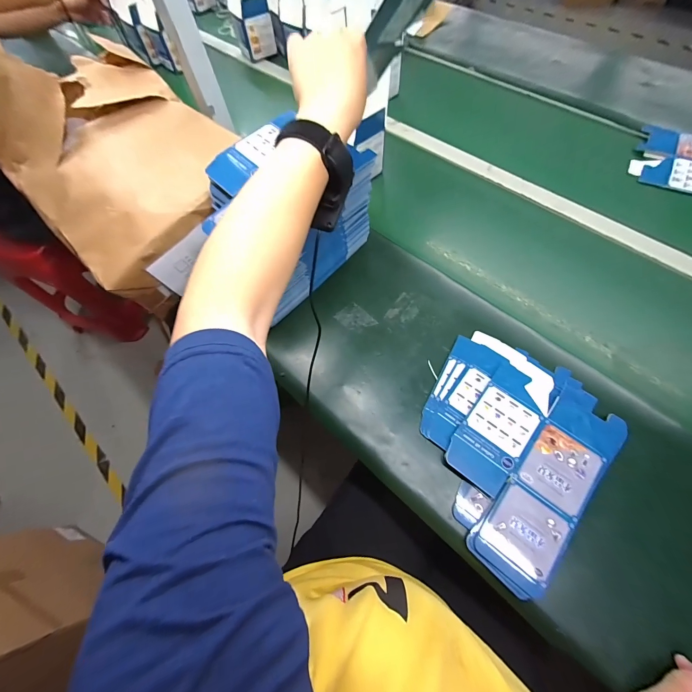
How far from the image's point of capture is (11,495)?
163.5 centimetres

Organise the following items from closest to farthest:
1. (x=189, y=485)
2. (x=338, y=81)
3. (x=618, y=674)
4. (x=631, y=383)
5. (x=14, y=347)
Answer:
1. (x=189, y=485)
2. (x=338, y=81)
3. (x=618, y=674)
4. (x=631, y=383)
5. (x=14, y=347)

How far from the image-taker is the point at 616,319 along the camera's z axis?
2.199 feet

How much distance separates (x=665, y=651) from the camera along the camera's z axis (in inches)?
12.65

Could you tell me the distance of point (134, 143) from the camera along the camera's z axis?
54.8cm

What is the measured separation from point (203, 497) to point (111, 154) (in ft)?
2.123

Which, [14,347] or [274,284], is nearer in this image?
[274,284]

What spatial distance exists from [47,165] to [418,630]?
0.848 metres

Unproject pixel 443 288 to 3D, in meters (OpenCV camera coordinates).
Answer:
(0.159, -0.094, 0.515)

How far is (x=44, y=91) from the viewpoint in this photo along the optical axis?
531 millimetres

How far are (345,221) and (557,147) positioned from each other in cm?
53.9

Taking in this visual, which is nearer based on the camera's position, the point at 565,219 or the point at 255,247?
the point at 255,247

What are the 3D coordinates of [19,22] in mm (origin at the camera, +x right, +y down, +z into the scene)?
(-790, -782, 762)

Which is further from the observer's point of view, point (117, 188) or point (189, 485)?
point (117, 188)

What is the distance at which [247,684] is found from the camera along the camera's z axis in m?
0.126

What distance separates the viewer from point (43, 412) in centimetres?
179.9

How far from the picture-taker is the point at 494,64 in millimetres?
767

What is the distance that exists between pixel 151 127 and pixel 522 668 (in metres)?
0.989

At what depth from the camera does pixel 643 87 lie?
0.713m

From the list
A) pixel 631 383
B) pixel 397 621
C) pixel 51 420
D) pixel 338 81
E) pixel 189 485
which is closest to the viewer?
pixel 189 485

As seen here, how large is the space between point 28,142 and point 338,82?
0.632m

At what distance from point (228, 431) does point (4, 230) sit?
4.111 feet

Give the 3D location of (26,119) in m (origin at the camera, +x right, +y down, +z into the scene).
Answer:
(-0.550, -0.391, 0.543)
